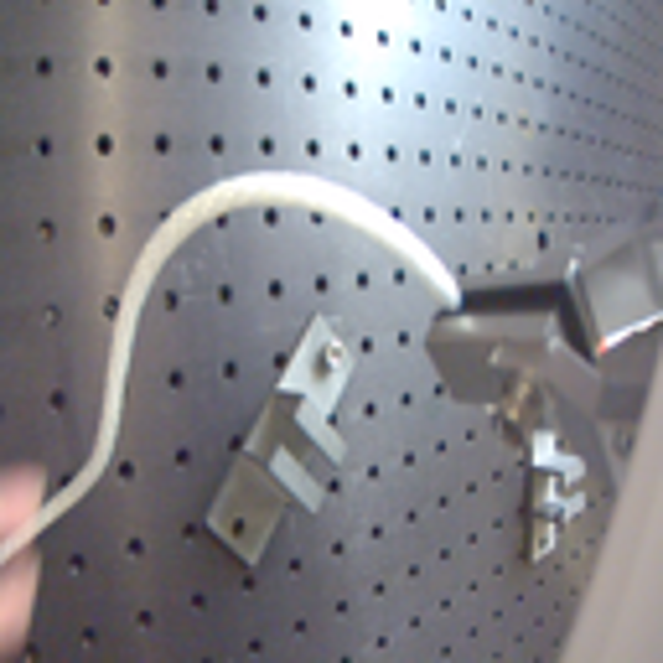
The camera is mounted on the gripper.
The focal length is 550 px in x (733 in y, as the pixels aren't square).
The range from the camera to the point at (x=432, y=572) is 0.30 m.
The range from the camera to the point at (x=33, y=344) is 0.18 m.
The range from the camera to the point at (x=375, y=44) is 0.27 m.
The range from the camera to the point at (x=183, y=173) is 0.22 m.
